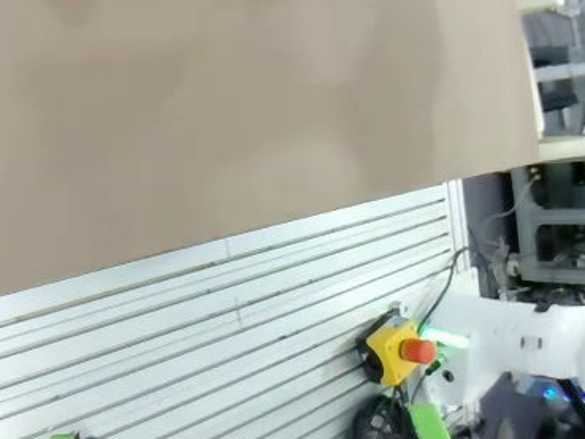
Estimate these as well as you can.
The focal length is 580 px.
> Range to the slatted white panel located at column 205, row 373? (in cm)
That's 66.5 cm.
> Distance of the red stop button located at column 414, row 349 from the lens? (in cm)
79.3 cm from the camera.
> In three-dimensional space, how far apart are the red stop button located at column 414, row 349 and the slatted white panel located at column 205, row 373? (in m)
The distance is about 0.306 m.
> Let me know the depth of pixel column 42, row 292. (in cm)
The depth is 53.9 cm.
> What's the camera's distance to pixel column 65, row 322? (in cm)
Around 55.4 cm.
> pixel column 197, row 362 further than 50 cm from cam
Yes.
